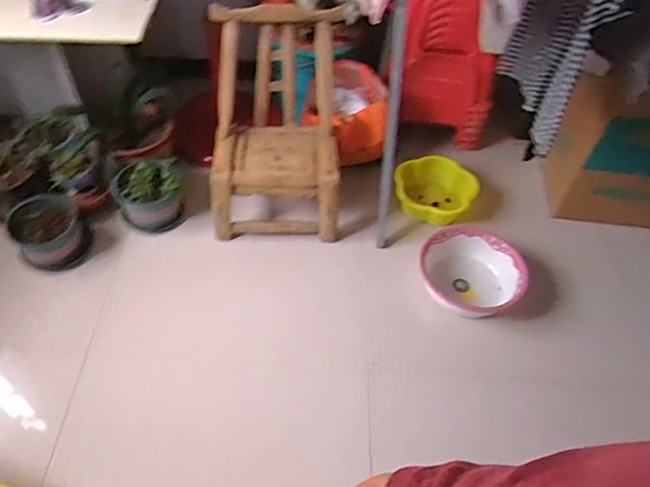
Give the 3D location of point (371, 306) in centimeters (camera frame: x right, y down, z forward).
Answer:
(13.7, 19.1, 159.4)

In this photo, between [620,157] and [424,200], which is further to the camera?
[424,200]

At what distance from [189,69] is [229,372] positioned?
96.3cm

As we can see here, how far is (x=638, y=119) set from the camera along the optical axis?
1244mm

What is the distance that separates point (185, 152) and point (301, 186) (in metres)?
0.49

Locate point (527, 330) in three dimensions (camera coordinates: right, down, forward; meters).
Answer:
(0.583, 0.252, 1.572)

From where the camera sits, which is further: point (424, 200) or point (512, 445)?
point (424, 200)

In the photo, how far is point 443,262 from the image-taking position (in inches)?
62.40

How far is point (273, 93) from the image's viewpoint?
1.60 m

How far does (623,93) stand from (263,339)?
1064mm

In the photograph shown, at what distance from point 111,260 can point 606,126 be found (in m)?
1.48

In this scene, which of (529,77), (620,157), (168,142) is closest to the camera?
(529,77)

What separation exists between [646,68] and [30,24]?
1418 mm

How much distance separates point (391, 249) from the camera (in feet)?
5.24

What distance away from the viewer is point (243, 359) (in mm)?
1475

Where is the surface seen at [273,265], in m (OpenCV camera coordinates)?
(-0.163, 0.069, 1.647)

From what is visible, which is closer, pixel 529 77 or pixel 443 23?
pixel 529 77

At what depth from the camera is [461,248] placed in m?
1.57

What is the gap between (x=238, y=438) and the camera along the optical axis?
1396 millimetres

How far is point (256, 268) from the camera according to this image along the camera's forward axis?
1.66 m

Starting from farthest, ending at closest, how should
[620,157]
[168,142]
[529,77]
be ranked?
[168,142], [620,157], [529,77]

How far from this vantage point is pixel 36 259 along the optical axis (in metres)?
1.56

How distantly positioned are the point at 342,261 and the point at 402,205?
10.28 inches
